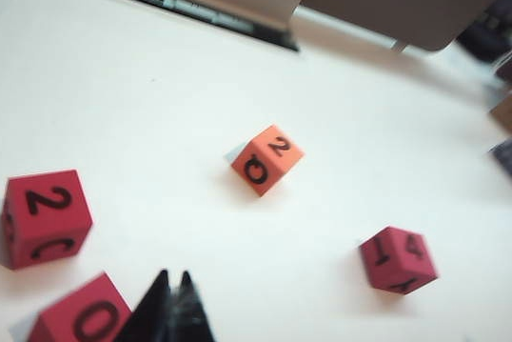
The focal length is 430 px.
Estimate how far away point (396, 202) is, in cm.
59.9
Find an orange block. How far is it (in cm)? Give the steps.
Pixel: (269, 155)
Opposite edges: (245, 179), (286, 138)
Span in the image = sqrt((286 - 245)^2 + (179 - 138)^2) = 58 px
Real span ≈ 6.6 cm
Depth = focal length * real span / span in the image = 430 * 6.6 / 58 = 48.9 cm
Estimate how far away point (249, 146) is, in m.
0.476
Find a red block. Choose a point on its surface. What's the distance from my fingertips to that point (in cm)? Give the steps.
Where the fingertips would meet: pixel (173, 287), depth ≈ 9.5 cm
Red block: pixel (46, 218), depth ≈ 31.1 cm
Forward = object depth - fingertip depth = 31.1 - 9.5 = 21.6 cm
Right of the fingertips ≈ -11.2 cm
Down from the fingertips ≈ 3.7 cm
Distance = sqrt(forward^2 + right^2 + down^2) = sqrt(21.6^2 + (-11.2)^2 + 3.7^2) = 24.6 cm
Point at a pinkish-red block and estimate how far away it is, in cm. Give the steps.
Pixel: (399, 265)
Opposite edges: (385, 229), (408, 292)
Span in the image = sqrt((408 - 385)^2 + (292 - 229)^2) = 67 px
Real span ≈ 7.4 cm
Depth = focal length * real span / span in the image = 430 * 7.4 / 67 = 47.5 cm
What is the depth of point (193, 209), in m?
0.438
